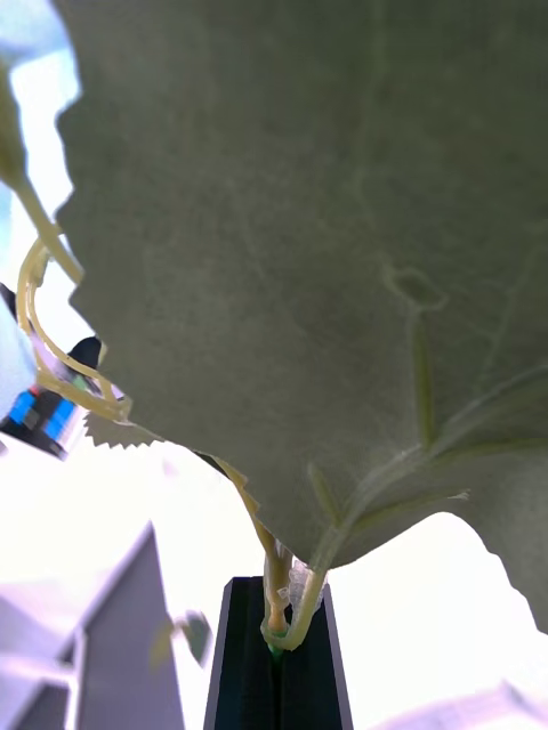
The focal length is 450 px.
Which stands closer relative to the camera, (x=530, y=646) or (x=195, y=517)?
(x=530, y=646)

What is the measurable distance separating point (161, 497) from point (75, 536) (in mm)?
2044

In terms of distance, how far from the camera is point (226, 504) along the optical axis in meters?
0.688

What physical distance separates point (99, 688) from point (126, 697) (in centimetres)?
34.9

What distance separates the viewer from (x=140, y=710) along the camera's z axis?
1.901 metres

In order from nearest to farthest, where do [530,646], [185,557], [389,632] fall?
[530,646], [389,632], [185,557]

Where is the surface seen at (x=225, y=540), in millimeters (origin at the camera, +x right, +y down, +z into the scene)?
(-62, 251, 648)

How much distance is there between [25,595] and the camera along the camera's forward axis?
8.630 feet

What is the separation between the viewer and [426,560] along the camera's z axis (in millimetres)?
377

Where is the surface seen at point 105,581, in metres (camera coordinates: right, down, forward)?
(-1.013, 1.341, 2.777)

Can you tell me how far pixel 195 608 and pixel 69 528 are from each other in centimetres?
229.7

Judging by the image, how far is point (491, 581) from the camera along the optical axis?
327 mm

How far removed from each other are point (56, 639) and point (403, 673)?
3.209 metres

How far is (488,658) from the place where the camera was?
0.304 metres

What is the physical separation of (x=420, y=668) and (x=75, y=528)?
104.85 inches

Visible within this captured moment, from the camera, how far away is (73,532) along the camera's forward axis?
8.509 feet

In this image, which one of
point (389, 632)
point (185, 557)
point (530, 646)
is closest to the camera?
point (530, 646)

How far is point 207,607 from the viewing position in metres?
0.602

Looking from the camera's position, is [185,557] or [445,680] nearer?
[445,680]

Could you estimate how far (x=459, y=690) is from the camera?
1.011ft

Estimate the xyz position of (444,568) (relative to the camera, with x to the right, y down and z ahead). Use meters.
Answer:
(0.143, 0.164, 0.360)

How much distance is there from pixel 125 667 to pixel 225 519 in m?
2.068
